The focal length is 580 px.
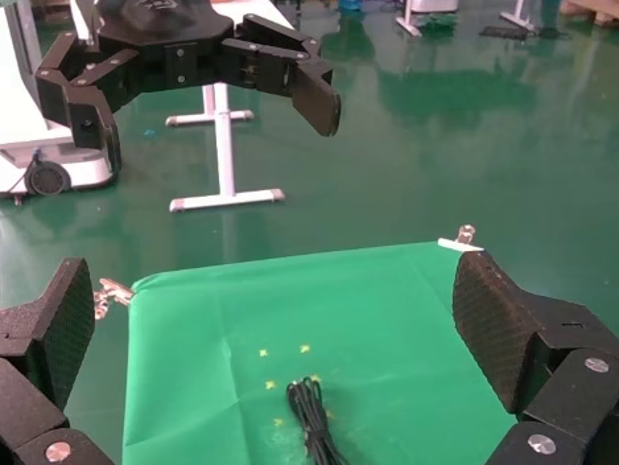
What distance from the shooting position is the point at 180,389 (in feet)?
2.527

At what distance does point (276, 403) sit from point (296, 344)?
0.116 metres

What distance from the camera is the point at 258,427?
0.723 meters

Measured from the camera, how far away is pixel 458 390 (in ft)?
2.615

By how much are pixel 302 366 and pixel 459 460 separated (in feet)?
0.765

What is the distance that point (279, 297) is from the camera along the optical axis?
944 mm

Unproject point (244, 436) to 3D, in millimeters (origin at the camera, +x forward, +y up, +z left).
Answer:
(708, -254, 82)

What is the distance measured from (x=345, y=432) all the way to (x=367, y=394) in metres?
0.073

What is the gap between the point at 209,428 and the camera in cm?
71.5

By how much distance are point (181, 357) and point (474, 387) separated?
0.407m

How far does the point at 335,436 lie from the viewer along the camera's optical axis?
716mm

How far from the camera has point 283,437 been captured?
28.03 inches

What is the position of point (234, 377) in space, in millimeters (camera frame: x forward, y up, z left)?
(794, -202, 106)

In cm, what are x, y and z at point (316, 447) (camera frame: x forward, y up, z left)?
(68.6, -25.5, -0.6)

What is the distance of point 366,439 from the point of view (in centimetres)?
71.8

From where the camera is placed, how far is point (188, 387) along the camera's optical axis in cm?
77.4
